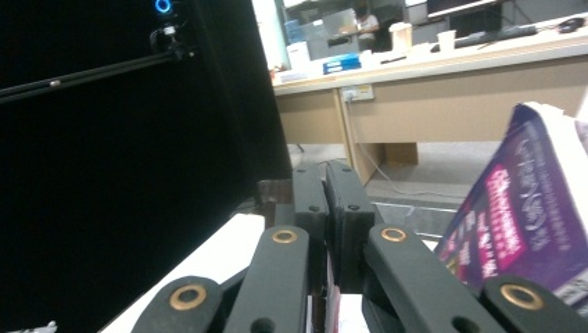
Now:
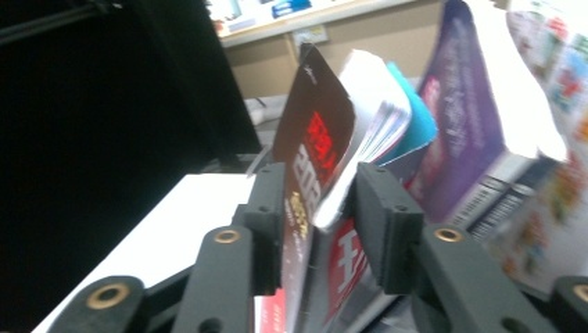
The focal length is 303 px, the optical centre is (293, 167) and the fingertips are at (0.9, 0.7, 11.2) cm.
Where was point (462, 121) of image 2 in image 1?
[541, 218]
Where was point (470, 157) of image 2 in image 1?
[554, 256]
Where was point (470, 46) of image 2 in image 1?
[545, 150]
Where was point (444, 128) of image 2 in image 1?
[522, 224]
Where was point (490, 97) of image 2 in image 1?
[572, 207]
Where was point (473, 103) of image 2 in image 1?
[553, 206]
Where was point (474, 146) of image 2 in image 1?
[557, 246]
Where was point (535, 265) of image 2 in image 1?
out of view
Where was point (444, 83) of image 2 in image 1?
[518, 180]
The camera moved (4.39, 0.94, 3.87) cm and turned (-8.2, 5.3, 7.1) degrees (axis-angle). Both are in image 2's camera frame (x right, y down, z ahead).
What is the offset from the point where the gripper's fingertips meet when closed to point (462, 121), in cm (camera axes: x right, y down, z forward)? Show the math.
Match in image 1: (541, 218)
Lens distortion: small, but there's too little parallax to triangulate reliably
Depth by eye ≈ 14.3 cm
Right of the camera = (x - centre x) · depth / focal length = (462 - 293) · 14.3 / 303 = 8.0 cm
Down from the camera = (y - centre y) · depth / focal length = (121 - 167) · 14.3 / 303 = -2.2 cm
Offset = (right, down, depth) - fingertips = (8.0, -2.2, 14.3) - (0.9, 0.7, 11.2) = (7.1, -2.9, 3.1) cm
Would the fingertips close on that exact spot? no
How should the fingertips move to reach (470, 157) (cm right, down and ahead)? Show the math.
Match in image 1: (554, 256)
Lens distortion: small
Without the rotation = (554, 256) rotated by (8.2, -5.3, -7.1) degrees = (509, 178)
Parallax in x = 509 - 470 = 39 px
Pixels from centre = 509 - 293 = 216 px
Depth = (focal length · move right - pixels from centre · move ahead) / parallax = (303 · 4.39 - 216 · 3.87) / 39 = (1330.17 - 835.92) / 39 = 494.25 / 39 = 12.7 cm
Right of the camera = (x - centre x) · depth / focal length = (470 - 293) · 12.7 / 303 = 7.4 cm
Down from the camera = (y - centre y) · depth / focal length = (157 - 167) · 12.7 / 303 = -0.4 cm
Offset = (right, down, depth) - fingertips = (7.4, -0.4, 12.7) - (0.9, 0.7, 11.2) = (6.5, -1.1, 1.5) cm
Would the fingertips close on that exact spot? no
